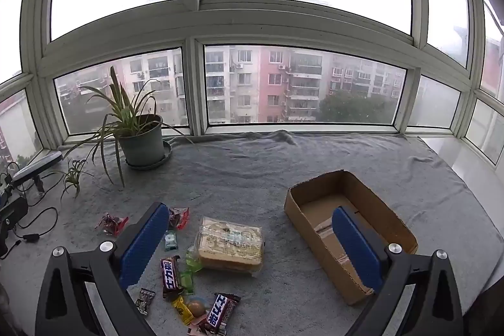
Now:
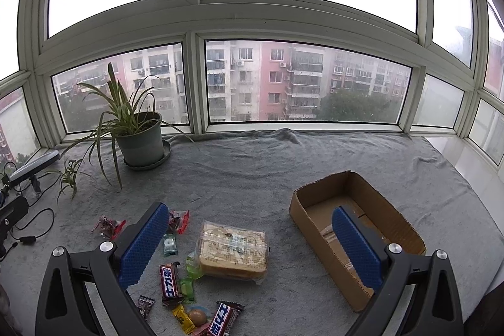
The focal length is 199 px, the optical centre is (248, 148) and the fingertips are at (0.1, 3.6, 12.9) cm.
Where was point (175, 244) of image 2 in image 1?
[175, 239]
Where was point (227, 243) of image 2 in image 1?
[225, 237]
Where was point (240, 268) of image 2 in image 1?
[236, 260]
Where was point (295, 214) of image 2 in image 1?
[290, 211]
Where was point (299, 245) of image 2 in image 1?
[294, 240]
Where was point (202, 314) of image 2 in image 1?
[201, 305]
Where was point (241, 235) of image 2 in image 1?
[238, 230]
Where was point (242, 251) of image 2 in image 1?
[238, 245]
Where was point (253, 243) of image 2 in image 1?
[249, 237]
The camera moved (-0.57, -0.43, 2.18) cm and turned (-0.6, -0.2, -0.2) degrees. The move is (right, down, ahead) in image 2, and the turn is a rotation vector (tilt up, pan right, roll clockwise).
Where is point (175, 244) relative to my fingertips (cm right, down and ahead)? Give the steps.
Match in image 1: (175, 239)
Lens distortion: too large to triangulate
Depth ≈ 31.3 cm
Right of the camera ≈ -13.4 cm
Down from the camera ≈ 17.4 cm
From the fingertips = (right, down, depth) − fingertips = (-13.4, 17.4, 31.3) − (0.1, 3.6, 12.9) = (-13.5, 13.8, 18.4) cm
Is that point where the fingertips would close? no
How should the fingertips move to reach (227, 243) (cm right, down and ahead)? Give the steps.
Match in image 1: (225, 237)
Lens distortion: small
With the camera's turn undone = (225, 237) rotated by (0.6, 0.2, 0.2) degrees = (226, 234)
Shift in y = 234 − 243 = -9 px, too small to triangulate
Depth ≈ 28.0 cm
Right of the camera ≈ -3.2 cm
Down from the camera ≈ 14.7 cm
From the fingertips = (right, down, depth) − fingertips = (-3.2, 14.7, 28.0) − (0.1, 3.6, 12.9) = (-3.3, 11.1, 15.1) cm
Is that point where the fingertips would close? no
